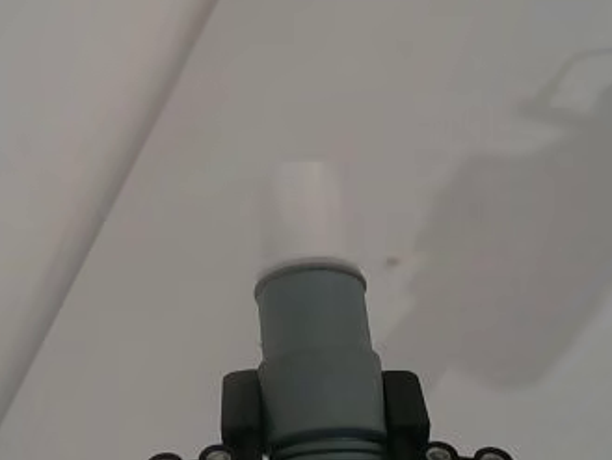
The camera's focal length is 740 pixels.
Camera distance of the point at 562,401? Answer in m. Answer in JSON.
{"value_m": 0.274}

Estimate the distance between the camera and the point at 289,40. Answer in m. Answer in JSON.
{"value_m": 0.468}

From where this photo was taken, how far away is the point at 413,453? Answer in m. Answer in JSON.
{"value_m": 0.138}

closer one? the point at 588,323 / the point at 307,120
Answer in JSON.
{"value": "point at 588,323"}

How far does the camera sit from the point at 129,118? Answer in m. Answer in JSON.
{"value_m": 0.464}

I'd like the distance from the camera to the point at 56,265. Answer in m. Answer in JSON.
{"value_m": 0.396}

